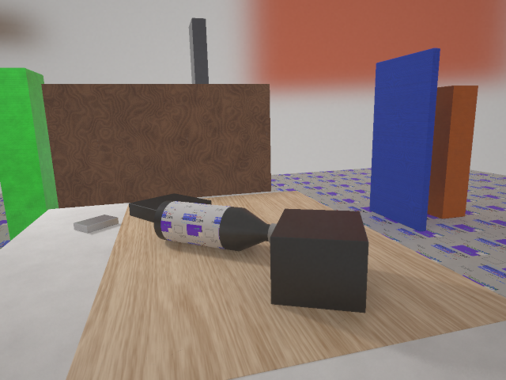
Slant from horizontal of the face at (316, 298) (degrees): 90
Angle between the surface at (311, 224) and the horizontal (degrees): 0
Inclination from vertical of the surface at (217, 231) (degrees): 7
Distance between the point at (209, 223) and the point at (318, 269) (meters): 0.213
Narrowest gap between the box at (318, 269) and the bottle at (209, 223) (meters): 0.016
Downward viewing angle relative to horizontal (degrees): 12
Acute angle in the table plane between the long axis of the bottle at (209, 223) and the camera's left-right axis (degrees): 25
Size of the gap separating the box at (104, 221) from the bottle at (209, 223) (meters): 0.156
